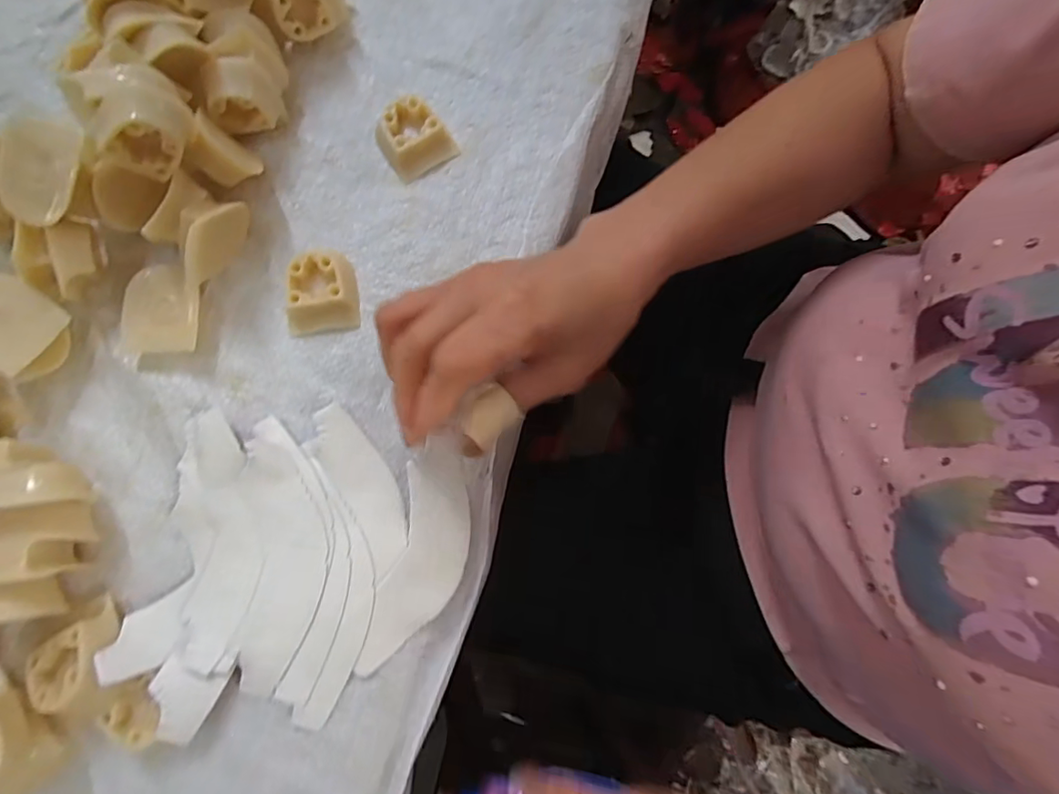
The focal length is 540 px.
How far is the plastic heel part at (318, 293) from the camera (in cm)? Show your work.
Edges: (323, 249), (323, 333)
True size ≈ 4.5 cm
Size in pixels = 333 - 249 = 84 px
Distance = focal length * true size / size in pixels = 540 * 4.5 / 84 = 28.9 cm
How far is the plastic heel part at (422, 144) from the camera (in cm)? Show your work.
Edges: (392, 102), (433, 170)
True size ≈ 4.5 cm
Size in pixels = sqrt((433 - 392)^2 + (170 - 102)^2) = 79 px
Distance = focal length * true size / size in pixels = 540 * 4.5 / 79 = 30.8 cm
